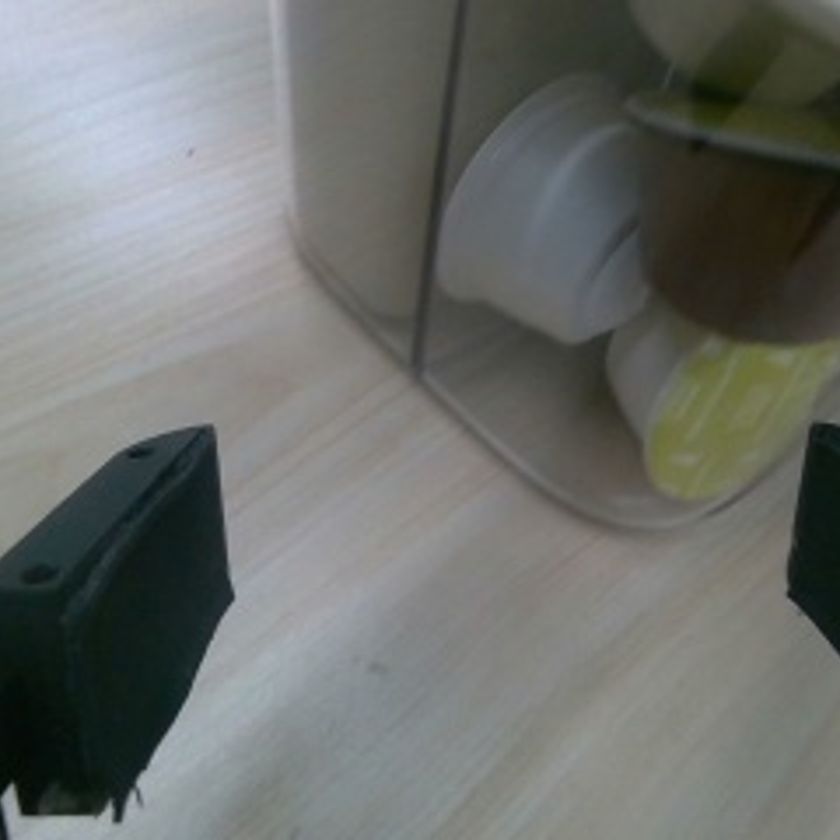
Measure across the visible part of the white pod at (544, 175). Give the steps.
Physical span ≈ 4.6 cm
Edges: (544, 89), (544, 334)
Span in pixels = 334 - 89 = 245 px
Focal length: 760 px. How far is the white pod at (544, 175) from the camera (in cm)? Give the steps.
Depth = focal length × physical span / span in pixels = 760 × 4.6 / 245 = 14.3 cm
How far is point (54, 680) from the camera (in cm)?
6.5
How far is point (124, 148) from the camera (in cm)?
22.5
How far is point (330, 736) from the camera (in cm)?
13.9
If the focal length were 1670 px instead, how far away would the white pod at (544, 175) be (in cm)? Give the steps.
Depth = focal length × physical span / span in pixels = 1670 × 4.6 / 245 = 31.4 cm
